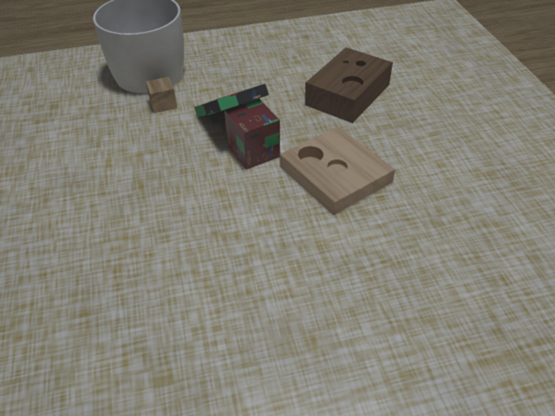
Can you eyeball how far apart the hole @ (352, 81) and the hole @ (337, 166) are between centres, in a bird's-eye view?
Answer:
5.8 in
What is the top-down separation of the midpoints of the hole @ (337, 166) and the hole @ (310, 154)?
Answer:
1.4 in
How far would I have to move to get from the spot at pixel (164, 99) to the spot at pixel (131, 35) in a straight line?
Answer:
3.4 in
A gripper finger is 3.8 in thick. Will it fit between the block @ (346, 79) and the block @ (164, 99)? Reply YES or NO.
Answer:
YES
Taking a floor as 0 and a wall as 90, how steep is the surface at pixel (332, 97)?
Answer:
89°
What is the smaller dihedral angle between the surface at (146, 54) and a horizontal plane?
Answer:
88°
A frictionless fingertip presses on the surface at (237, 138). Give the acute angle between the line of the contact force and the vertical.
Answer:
90°
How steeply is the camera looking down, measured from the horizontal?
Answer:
46°
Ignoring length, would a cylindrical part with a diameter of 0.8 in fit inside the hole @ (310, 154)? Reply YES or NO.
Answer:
YES
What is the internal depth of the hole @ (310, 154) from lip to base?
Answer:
0.7 in
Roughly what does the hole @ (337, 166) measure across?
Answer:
0.9 in
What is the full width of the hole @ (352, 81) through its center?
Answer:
1.1 in
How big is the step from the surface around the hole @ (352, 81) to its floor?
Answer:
0.3 in
